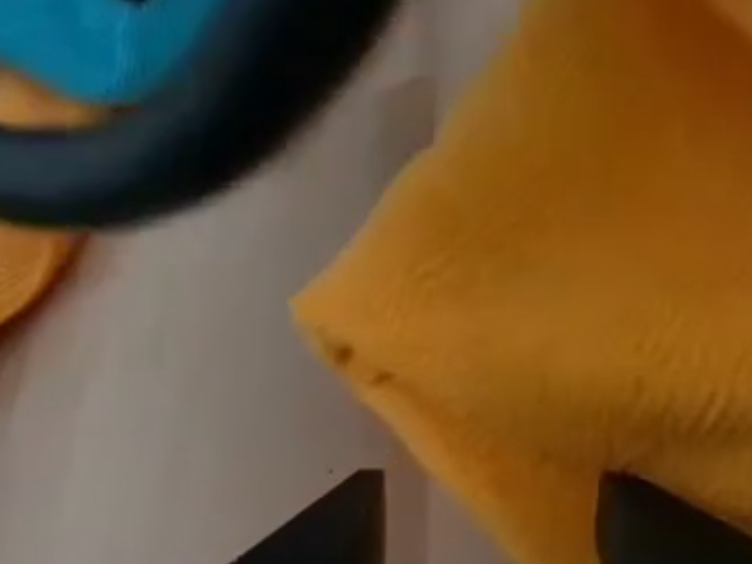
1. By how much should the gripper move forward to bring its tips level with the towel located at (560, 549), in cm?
0.7
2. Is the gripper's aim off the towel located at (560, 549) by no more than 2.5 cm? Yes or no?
yes
